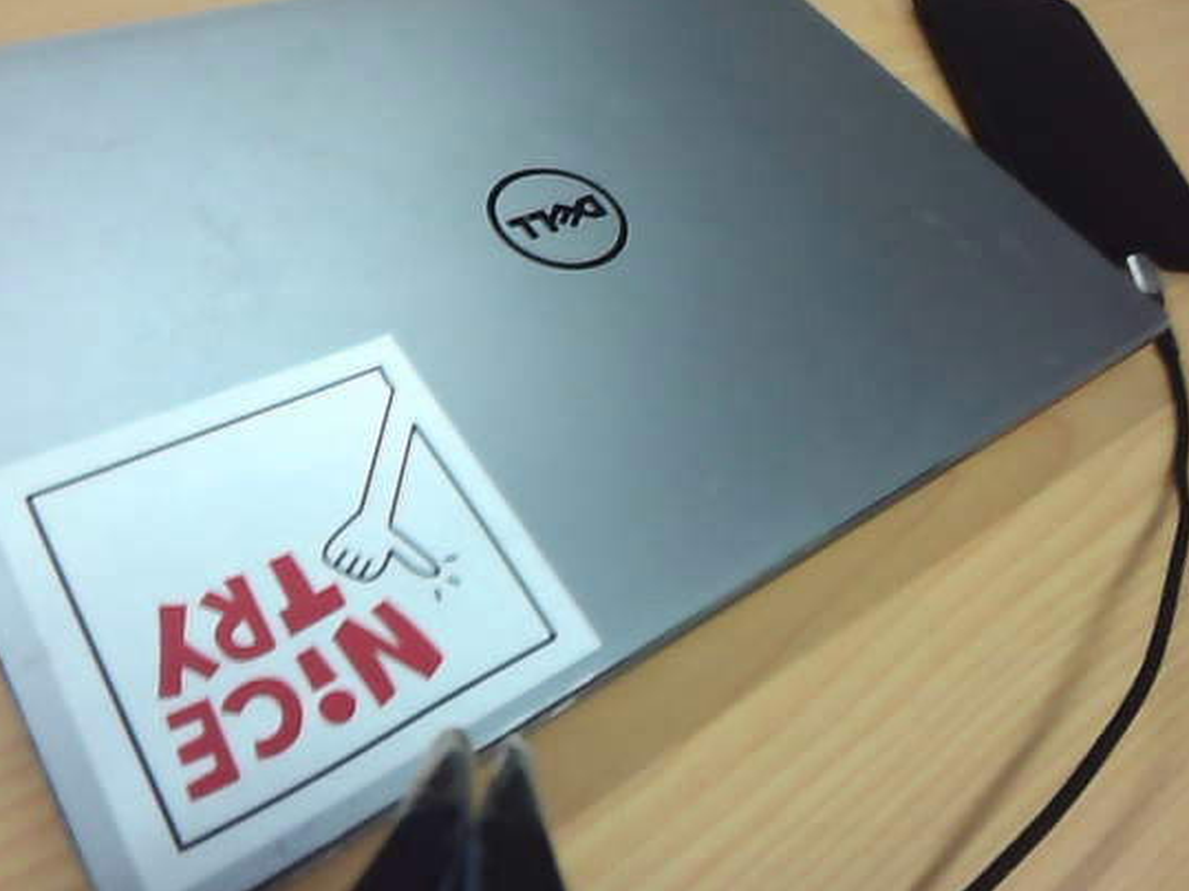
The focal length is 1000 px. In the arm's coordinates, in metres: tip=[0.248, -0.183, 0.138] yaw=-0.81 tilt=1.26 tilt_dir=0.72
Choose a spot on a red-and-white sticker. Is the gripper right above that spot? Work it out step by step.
Red-and-white sticker: pixel (274, 583)
Going straight down, the gripper lands: below the picture
Error right in the picture ≈ -0.038 m
Error up in the picture ≈ 0.068 m
Picture right, in the arm's axes = (cos(yaw), sin(yaw)) = (cos(-0.81), sin(-0.81)) = (0.689, -0.724)
Picture up, in the arm's axes = (-sin(yaw), cos(yaw)) = (0.724, 0.689)
Move = error right × picture right + error up × picture up = -0.038 × (0.689, -0.724) + 0.068 × (0.724, 0.689) = (0.023, 0.074) m
Target = tip + move = (0.248, -0.183) + (0.023, 0.074) = (0.271, -0.109) m
Distance to move = √(0.023² + 0.074²) = 0.077 m
Lined up (within 0.02 m)? 0.077 ≥ 0.02, so no
